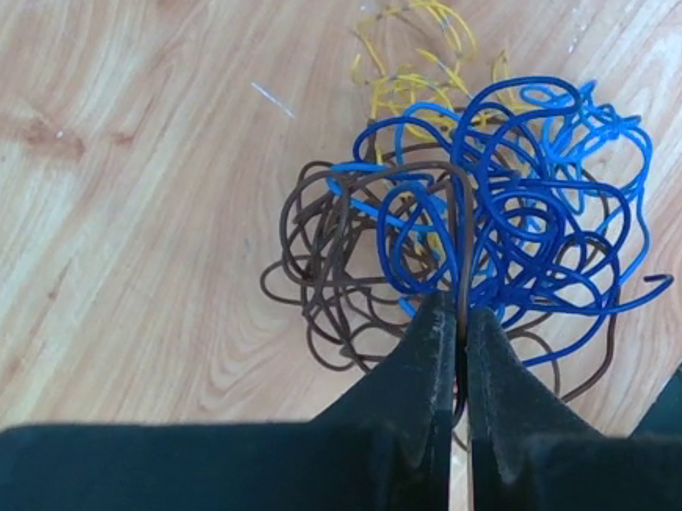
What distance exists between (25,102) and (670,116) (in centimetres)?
27.2

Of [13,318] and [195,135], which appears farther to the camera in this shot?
[13,318]

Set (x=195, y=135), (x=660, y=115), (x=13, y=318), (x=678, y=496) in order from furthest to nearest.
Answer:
(x=13, y=318) > (x=195, y=135) > (x=660, y=115) > (x=678, y=496)

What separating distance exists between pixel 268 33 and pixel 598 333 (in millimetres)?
190

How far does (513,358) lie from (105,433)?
0.261 ft

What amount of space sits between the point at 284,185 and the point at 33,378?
0.14 m

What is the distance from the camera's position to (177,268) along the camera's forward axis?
311mm

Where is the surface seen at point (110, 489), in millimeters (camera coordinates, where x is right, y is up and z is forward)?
(-11, -11, 35)

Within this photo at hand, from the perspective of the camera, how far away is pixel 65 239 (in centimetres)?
31.6

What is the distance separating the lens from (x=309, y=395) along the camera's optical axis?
0.31 m

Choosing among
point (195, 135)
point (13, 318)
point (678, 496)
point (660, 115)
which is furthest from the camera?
point (13, 318)

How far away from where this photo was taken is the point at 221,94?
0.29 metres

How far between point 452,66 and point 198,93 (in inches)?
4.21

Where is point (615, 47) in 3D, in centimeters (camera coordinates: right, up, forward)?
(11.4, 8.7, 26.4)

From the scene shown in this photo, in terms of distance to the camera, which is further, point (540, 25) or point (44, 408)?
point (44, 408)

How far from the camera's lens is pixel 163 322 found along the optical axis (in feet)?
1.04

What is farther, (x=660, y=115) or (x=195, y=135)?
(x=195, y=135)

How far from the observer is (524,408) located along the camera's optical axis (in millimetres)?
85

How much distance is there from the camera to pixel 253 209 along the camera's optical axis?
11.85 inches

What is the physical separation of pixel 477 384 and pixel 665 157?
218 millimetres

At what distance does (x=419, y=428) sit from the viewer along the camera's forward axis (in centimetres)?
8.0

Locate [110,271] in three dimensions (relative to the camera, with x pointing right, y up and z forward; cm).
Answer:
(-9.7, -0.7, 31.6)

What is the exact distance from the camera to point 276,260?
0.994ft
